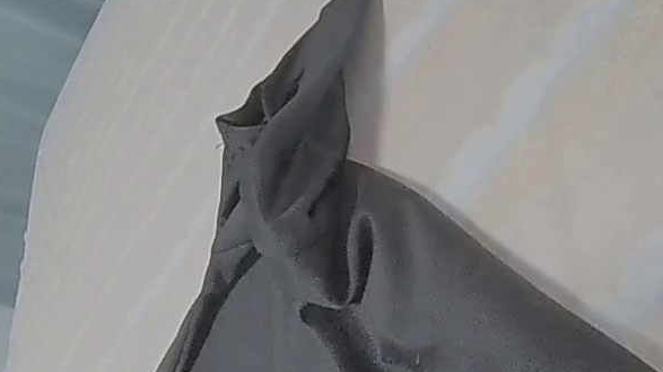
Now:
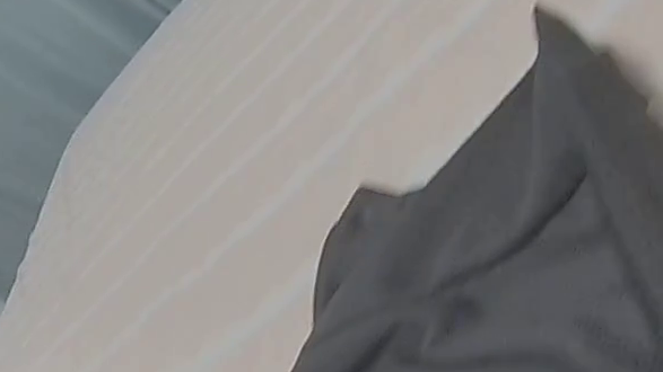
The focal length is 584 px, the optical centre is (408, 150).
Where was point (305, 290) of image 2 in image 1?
[215, 205]
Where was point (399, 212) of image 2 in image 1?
[245, 131]
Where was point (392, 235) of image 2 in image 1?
[240, 147]
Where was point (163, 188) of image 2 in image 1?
[121, 159]
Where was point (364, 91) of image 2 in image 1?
[241, 46]
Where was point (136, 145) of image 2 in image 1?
[98, 130]
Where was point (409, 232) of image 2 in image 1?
[249, 143]
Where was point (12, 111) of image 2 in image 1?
out of view
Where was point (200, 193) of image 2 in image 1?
[147, 155]
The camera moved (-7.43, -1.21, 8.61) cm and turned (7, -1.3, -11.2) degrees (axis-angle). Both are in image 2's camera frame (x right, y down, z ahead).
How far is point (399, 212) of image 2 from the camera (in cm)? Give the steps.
In image 1: (245, 131)
Lens distortion: small
Corrected for the turn = (245, 131) rotated by (-7, 1.3, 11.2) degrees = (259, 172)
Parallax in x = 259 - 399 = -140 px
Pixels from centre = 259 - 408 = -149 px
Depth = (focal length * move right - pixels from centre * move ahead) / parallax = (584 * (-7.43) - (-149) * 8.61) / (-140) = (-4339.12 - (-1282.89)) / (-140) = -3056.23 / (-140) = 21.8 cm
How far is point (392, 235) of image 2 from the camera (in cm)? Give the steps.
In image 1: (240, 147)
Lens distortion: small
Corrected for the turn = (240, 147) rotated by (-7, 1.3, 11.2) degrees = (250, 187)
Parallax in x = 250 - 392 = -142 px
Pixels from centre = 250 - 408 = -158 px
Depth = (focal length * move right - pixels from centre * move ahead) / parallax = (584 * (-7.43) - (-158) * 8.61) / (-142) = (-4339.12 - (-1360.38)) / (-142) = -2978.74 / (-142) = 21.0 cm
